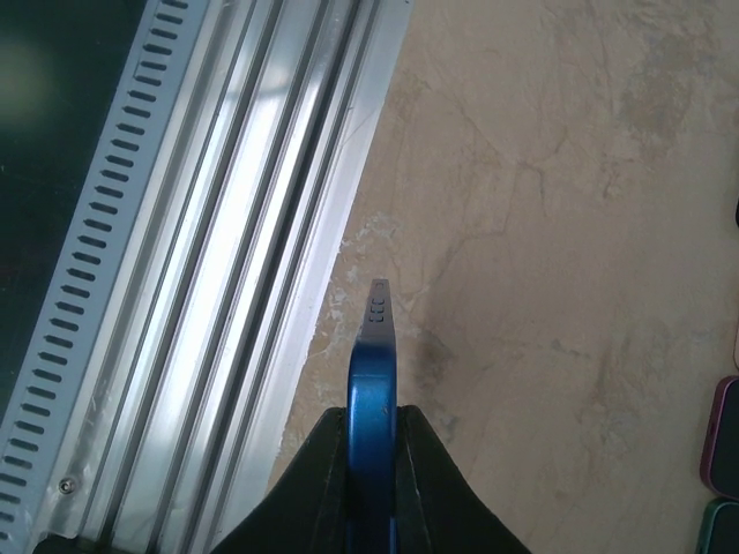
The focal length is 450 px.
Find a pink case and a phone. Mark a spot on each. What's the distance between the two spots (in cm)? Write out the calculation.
Pink case: pixel (709, 484), depth ≈ 26.2 cm
Phone: pixel (719, 462), depth ≈ 26.2 cm
Offset in the image plane ≈ 1.4 cm
Depth offset = 26.2 − 26.2 = 0.0 cm
Total distance = √(offset in the image plane² + depth offset²) = √(1.4² + 0.0²) = 1.4 cm
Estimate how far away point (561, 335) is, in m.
0.277
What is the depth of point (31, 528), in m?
0.274
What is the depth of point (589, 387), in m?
0.274
